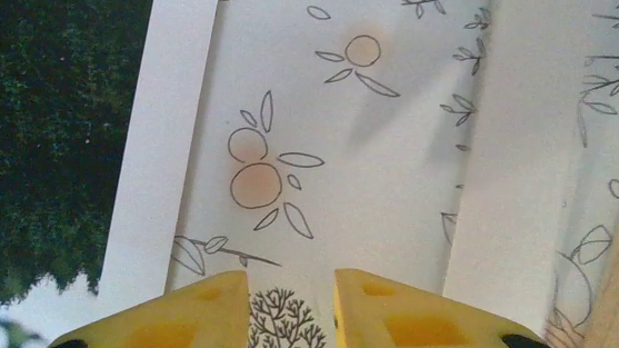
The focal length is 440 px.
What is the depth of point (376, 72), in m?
0.106
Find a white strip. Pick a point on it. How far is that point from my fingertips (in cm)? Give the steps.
Where the fingertips would meet: pixel (291, 290), depth ≈ 9.3 cm
White strip: pixel (500, 269), depth ≈ 10.2 cm
Ahead = object depth - fingertip depth = 10.2 - 9.3 = 0.9 cm
Right of the fingertips ≈ 5.0 cm
Down from the fingertips ≈ -0.1 cm
Straight-line distance = sqrt(ahead^2 + right^2 + down^2) = sqrt(0.9^2 + 5.0^2 + (-0.1)^2) = 5.1 cm
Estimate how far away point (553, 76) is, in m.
0.104
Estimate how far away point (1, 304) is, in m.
0.106
